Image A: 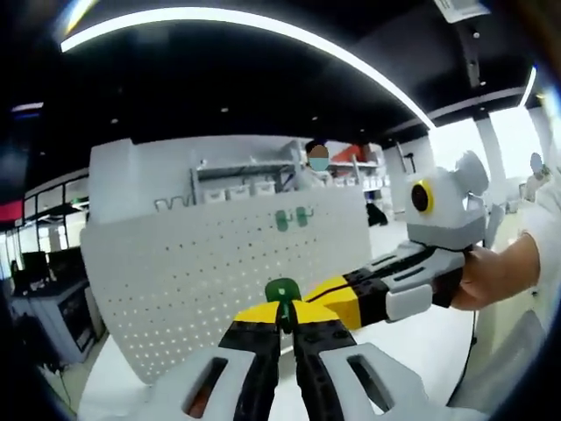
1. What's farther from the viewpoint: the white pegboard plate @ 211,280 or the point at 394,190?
the point at 394,190
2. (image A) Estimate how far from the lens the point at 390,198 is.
about 4169 millimetres
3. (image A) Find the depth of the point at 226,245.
about 331 millimetres
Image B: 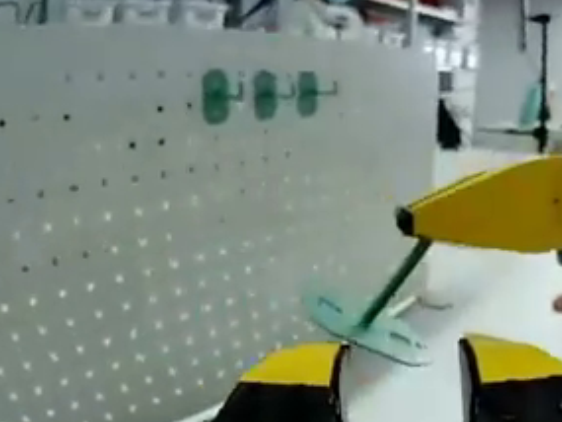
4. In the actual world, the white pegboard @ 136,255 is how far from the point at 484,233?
about 291 millimetres
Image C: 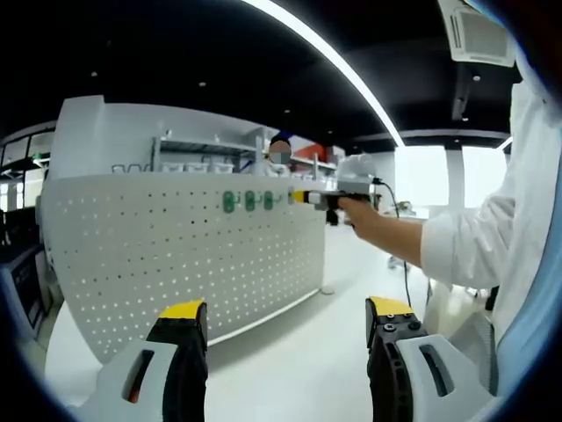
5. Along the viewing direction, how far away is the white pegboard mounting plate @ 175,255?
about 288 millimetres
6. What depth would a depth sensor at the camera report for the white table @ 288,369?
about 272 millimetres
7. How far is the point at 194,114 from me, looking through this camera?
about 2441 millimetres
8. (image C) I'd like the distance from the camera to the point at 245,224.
about 394 millimetres
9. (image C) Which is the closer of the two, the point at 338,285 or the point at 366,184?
the point at 366,184
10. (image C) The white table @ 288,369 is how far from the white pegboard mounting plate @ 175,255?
about 306 millimetres
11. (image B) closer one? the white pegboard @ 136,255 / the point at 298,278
the white pegboard @ 136,255
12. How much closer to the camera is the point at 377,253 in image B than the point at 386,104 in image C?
2367 millimetres
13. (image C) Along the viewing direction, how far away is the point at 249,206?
about 395 millimetres
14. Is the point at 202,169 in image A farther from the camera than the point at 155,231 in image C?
yep
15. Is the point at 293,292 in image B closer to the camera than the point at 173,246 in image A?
nope
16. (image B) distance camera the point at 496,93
about 4452 millimetres
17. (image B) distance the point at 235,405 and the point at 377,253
about 463 millimetres
